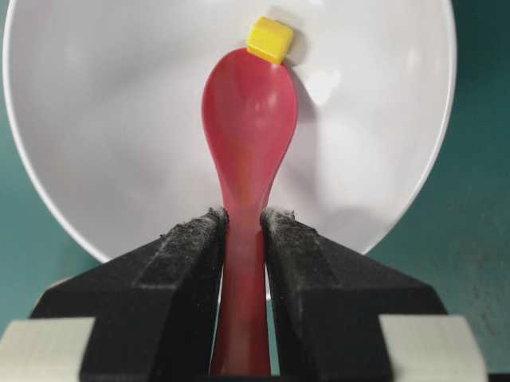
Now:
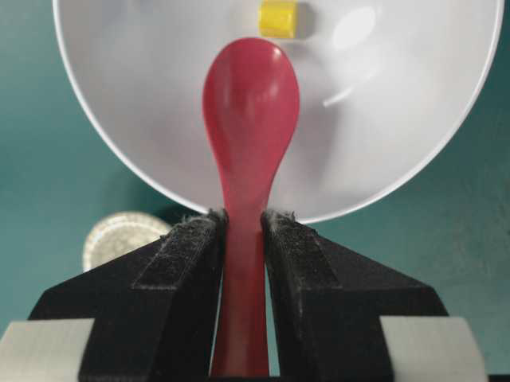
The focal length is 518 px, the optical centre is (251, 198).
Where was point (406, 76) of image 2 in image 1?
[368, 151]
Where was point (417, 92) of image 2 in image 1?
[377, 166]
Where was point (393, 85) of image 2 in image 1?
[355, 160]
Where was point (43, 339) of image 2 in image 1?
on the gripper
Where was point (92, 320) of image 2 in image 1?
on the gripper
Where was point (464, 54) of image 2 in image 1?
[420, 127]
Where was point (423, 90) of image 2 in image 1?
[382, 164]
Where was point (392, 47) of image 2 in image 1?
[355, 123]
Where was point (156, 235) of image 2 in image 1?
hidden
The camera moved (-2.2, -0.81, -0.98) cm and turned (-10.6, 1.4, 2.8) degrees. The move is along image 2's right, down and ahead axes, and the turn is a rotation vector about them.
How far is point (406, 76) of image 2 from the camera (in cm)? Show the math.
In image 1: (368, 151)
Lens distortion: small
With the camera's turn undone = (368, 151) rotated by (10.6, -1.4, -2.8) degrees = (354, 46)
Shift in x = 354 - 406 = -52 px
Pixels from centre = 354 - 251 = 103 px
Depth = (focal length × move right - pixels from centre × move ahead) / shift = (518 × (-2.2) - 103 × (-0.98)) / (-52) = (-1139.6 - (-100.94)) / (-52) = -1038.66 / (-52) = 20.0 cm
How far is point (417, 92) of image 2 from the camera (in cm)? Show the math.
In image 1: (377, 166)
Lens distortion: small
With the camera's turn undone = (377, 166) rotated by (10.6, -1.4, -2.8) degrees = (363, 62)
Shift in x = 363 - 417 = -54 px
Pixels from centre = 363 - 251 = 112 px
Depth = (focal length × move right - pixels from centre × move ahead) / shift = (518 × (-2.2) - 112 × (-0.98)) / (-54) = (-1139.6 - (-109.76)) / (-54) = -1029.84 / (-54) = 19.1 cm
